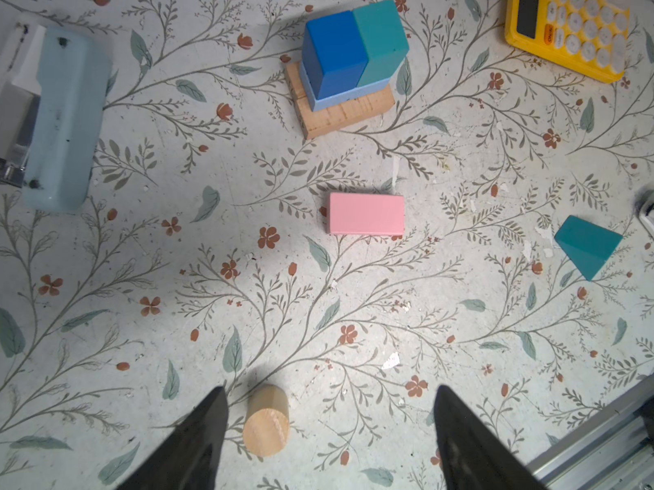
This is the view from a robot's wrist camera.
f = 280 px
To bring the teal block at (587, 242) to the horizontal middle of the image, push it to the left.
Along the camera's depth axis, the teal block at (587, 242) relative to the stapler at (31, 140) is farther.
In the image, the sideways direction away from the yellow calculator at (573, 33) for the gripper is left.
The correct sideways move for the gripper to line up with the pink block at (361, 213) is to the right.
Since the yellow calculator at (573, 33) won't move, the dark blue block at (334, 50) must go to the right in the image to meet it.
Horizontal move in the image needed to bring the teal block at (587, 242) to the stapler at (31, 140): left.
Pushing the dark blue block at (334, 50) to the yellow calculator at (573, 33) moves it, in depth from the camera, farther
